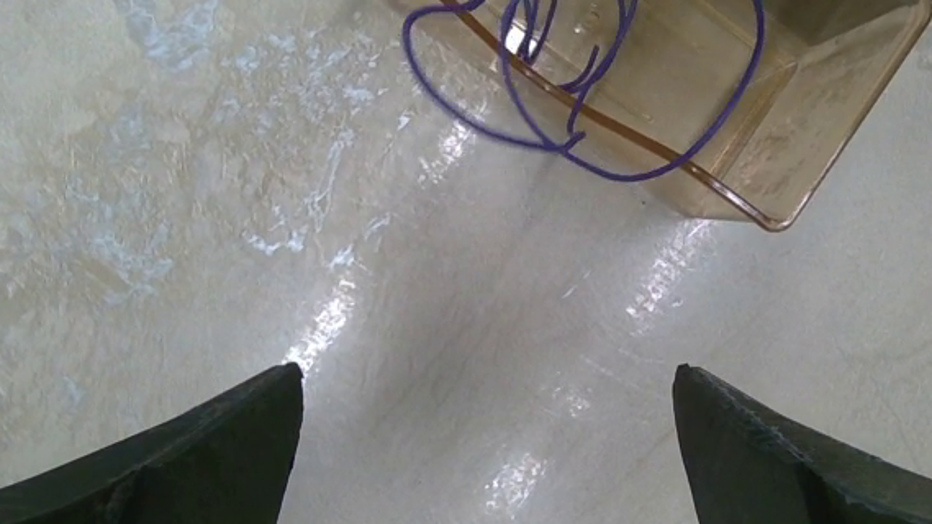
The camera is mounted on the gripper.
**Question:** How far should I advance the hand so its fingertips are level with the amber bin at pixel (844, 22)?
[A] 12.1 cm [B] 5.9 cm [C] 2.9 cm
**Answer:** A

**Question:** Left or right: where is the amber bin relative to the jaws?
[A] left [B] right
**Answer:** B

